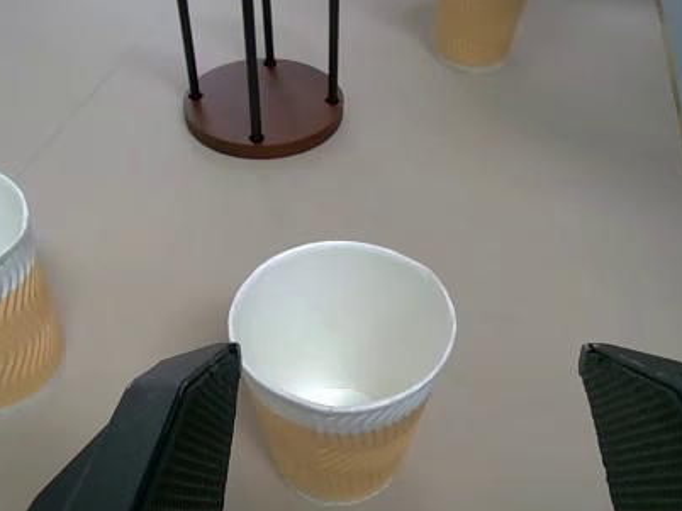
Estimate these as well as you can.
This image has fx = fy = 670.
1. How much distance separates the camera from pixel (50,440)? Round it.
It's 11 inches away.
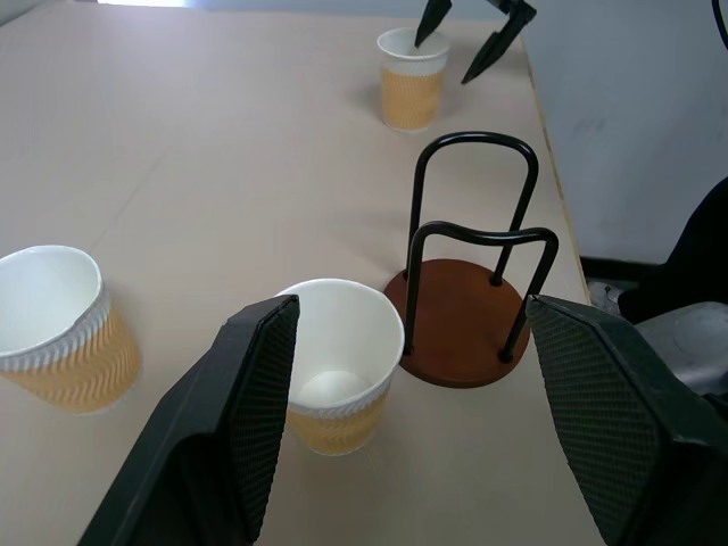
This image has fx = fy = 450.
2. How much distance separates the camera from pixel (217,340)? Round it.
It's 3 inches away.
